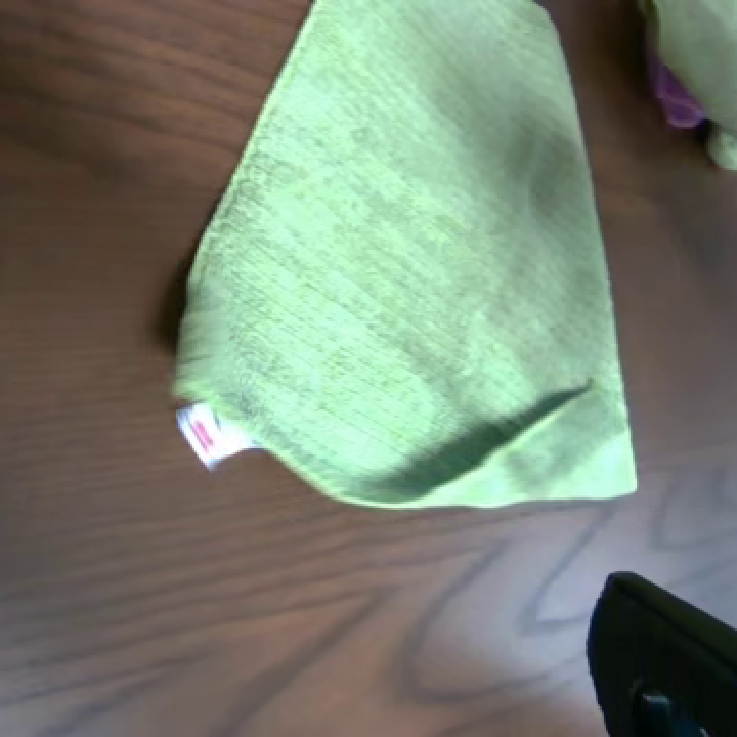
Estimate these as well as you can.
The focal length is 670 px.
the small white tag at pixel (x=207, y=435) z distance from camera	25.6 cm.
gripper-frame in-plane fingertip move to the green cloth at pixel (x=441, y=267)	Right by 8.0 cm, then down by 2.8 cm.
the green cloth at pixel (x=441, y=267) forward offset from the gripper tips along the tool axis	24.9 cm.
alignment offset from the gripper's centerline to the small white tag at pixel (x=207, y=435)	Left by 2.7 cm, then down by 6.3 cm.
